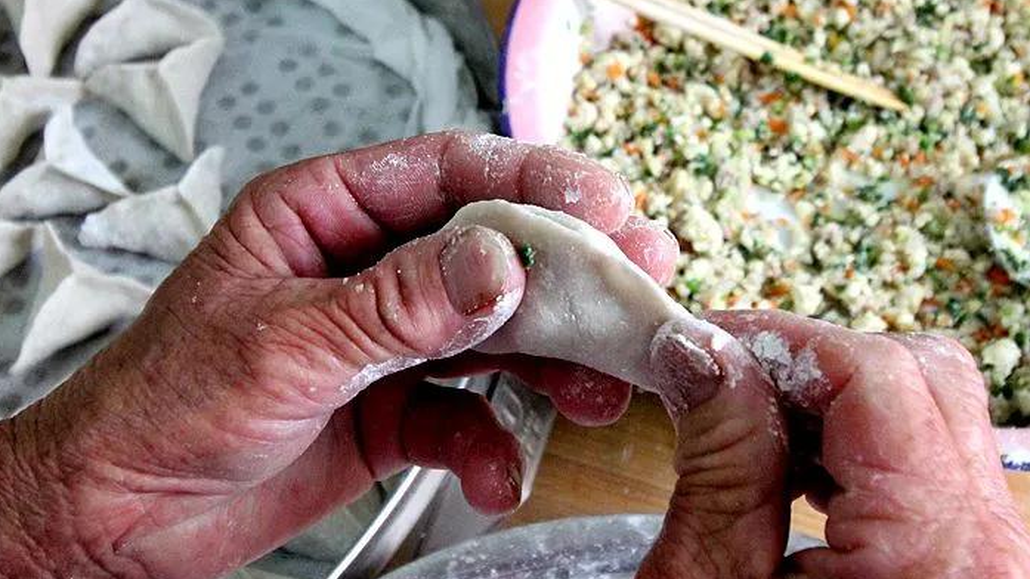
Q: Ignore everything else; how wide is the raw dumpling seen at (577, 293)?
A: Around 0.036 m across.
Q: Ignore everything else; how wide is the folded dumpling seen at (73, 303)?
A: Around 0.052 m across.
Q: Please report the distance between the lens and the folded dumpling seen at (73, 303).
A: Maybe 0.606 m.
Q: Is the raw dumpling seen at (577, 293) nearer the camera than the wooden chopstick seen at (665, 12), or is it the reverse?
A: The raw dumpling is closer to the camera.
